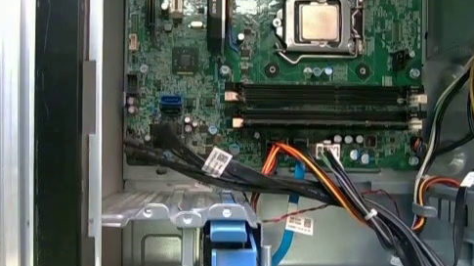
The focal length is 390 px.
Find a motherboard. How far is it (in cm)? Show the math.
Pixel: (275, 22)
Endpoints: (128, 41), (422, 41)
Size in pixels = 422 − 128 = 294 px
Physical size ≈ 24.2 cm
Distance = focal length × physical size / size in pixels = 390 × 24.2 / 294 = 32.1 cm
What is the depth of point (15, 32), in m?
0.333
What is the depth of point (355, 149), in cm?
31.7
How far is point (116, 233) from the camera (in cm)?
31.0
